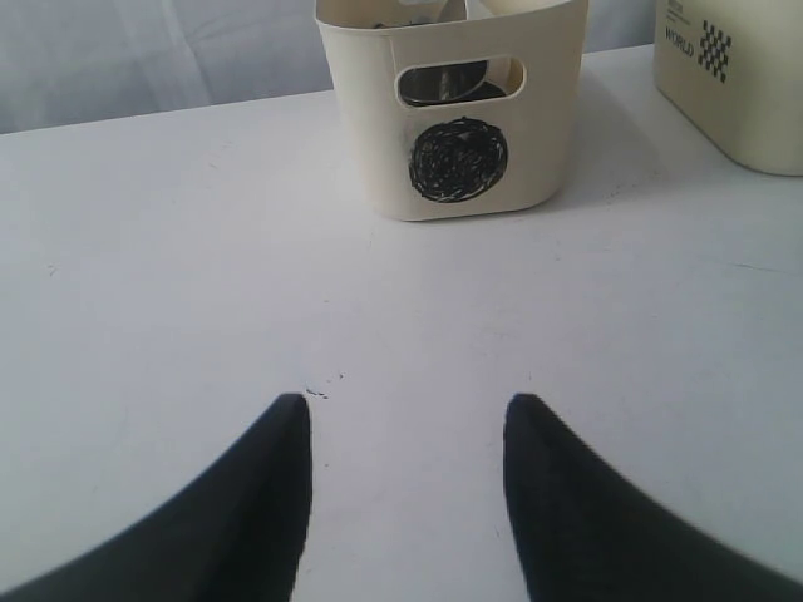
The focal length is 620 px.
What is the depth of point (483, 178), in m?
0.421
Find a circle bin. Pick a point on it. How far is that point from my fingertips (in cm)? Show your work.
Where the fingertips would meet: pixel (408, 437), depth ≈ 12.0 cm
Circle bin: pixel (474, 153), depth ≈ 40.7 cm
Forward = object depth − fingertip depth = 40.7 − 12.0 = 28.7 cm
Right of the fingertips ≈ 4.8 cm
Down from the fingertips ≈ -11.1 cm
Straight-line distance = √(forward² + right² + down²) = √(28.7² + 4.8² + (-11.1)²) = 31.1 cm
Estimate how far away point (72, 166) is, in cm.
60.9
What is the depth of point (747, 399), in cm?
29.8
